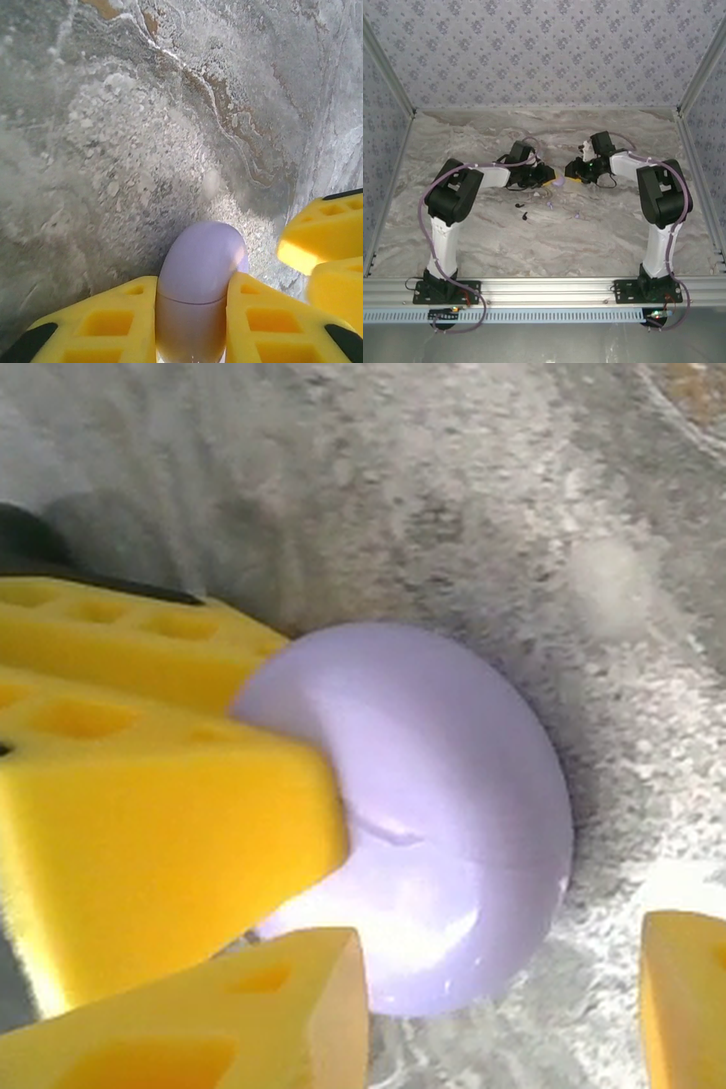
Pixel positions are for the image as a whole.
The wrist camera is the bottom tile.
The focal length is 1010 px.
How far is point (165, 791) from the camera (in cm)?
11.1
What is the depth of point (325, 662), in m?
0.12
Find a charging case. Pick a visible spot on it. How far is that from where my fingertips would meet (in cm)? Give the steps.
Where the fingertips would meet: pixel (502, 962), depth: about 9.4 cm
Charging case: pixel (438, 799), depth: about 11.6 cm
Ahead = object depth - fingertip depth = 11.6 - 9.4 = 2.2 cm
Right of the fingertips: about -0.7 cm
Down from the fingertips: about -1.1 cm
Total distance = sqrt(ahead^2 + right^2 + down^2) = sqrt(2.2^2 + (-0.7)^2 + (-1.1)^2) = 2.6 cm
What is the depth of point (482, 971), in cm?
11.9
